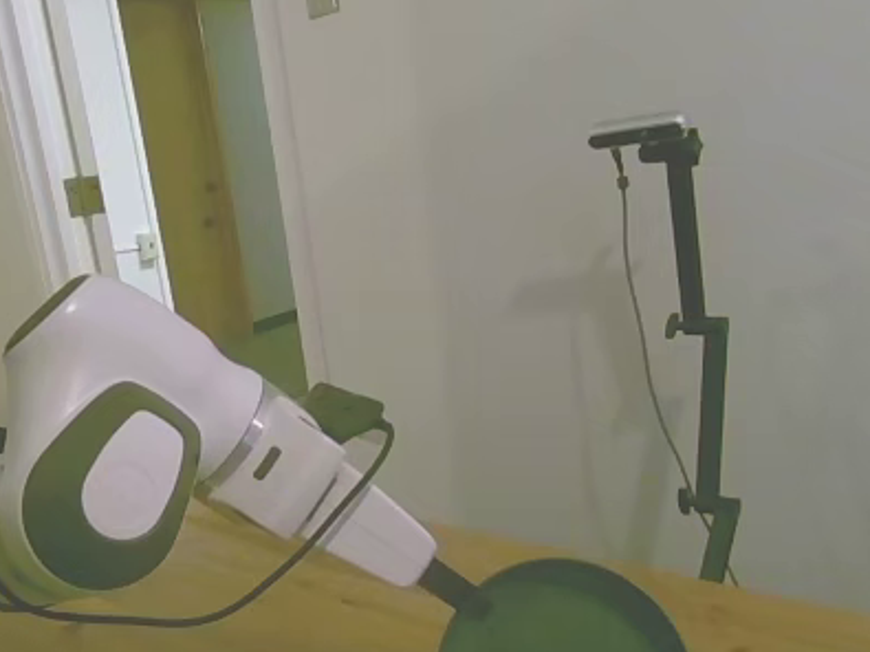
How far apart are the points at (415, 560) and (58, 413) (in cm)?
21.9
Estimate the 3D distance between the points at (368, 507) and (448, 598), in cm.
12.5
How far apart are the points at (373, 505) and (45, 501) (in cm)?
17.9
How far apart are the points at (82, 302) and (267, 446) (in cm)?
13.3
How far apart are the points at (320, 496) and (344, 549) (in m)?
0.033
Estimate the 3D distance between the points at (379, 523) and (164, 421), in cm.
13.6
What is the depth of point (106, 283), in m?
0.495
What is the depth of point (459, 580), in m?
0.589
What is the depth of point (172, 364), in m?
0.497
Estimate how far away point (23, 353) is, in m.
0.472
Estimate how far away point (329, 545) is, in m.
0.497
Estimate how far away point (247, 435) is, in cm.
52.0
